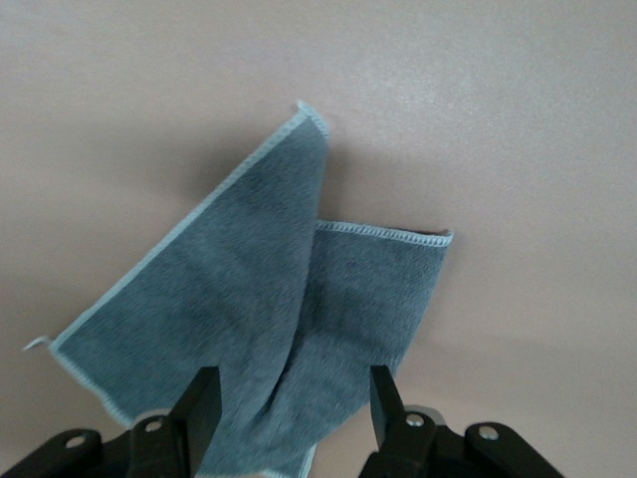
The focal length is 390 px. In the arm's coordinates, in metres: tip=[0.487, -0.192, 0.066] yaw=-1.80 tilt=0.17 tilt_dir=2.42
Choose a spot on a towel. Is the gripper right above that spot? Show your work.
Towel: at (293, 301)
Where the gripper would land: (311, 307)
Offset right in the image ≈ -0.010 m
Offset up in the image ≈ 0.009 m
Image right, in the arm's axes = (cos(yaw), sin(yaw)) = (cos(-1.80), sin(-1.80)) = (-0.227, -0.974)
Image up, in the arm's axes = (-sin(yaw), cos(yaw)) = (0.974, -0.227)
Move = offset right × image right + offset up × image up = -0.010 × (-0.227, -0.974) + 0.009 × (0.974, -0.227) = (0.011, 0.008) m
New position = tip + move = (0.487, -0.192) + (0.011, 0.008) = (0.498, -0.184) m
Length of the move = √(0.011² + 0.008²) = 0.014 m
Lined up (within 0.02 m)? 0.014 < 0.02, so yes
